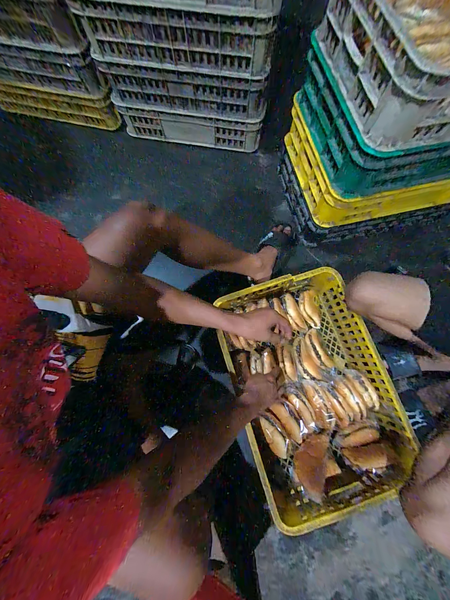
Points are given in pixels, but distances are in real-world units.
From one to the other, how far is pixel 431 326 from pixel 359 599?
2.606 feet

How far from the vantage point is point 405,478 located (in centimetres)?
53.9

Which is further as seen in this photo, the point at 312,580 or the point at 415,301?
the point at 312,580

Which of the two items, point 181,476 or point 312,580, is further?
point 312,580

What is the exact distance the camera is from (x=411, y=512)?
0.494 metres

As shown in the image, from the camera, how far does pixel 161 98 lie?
34.08 inches

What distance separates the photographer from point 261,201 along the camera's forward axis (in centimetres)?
92.4

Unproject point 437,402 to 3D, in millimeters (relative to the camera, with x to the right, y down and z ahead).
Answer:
(624, 300, 621)

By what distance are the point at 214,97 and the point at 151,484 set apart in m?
1.231

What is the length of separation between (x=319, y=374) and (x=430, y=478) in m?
0.320

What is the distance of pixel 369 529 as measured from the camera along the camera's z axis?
2.051 ft

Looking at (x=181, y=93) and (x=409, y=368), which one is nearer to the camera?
(x=409, y=368)

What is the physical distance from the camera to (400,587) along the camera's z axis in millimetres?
594

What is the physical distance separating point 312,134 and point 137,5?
25.69 inches

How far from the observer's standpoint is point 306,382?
2.211 ft

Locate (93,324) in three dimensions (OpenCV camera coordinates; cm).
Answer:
(-28.7, 5.2, 46.0)

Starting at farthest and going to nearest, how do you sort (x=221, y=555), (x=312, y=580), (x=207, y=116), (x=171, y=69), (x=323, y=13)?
(x=207, y=116), (x=171, y=69), (x=312, y=580), (x=323, y=13), (x=221, y=555)

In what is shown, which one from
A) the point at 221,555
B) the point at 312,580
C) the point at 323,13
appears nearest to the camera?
the point at 221,555

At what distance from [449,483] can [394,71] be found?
0.857 metres

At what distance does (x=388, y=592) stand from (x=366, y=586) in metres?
0.057

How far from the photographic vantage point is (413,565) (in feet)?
2.020

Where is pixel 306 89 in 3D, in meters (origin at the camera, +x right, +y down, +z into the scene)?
(0.234, -0.602, 0.603)

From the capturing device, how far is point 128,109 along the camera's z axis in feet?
3.051
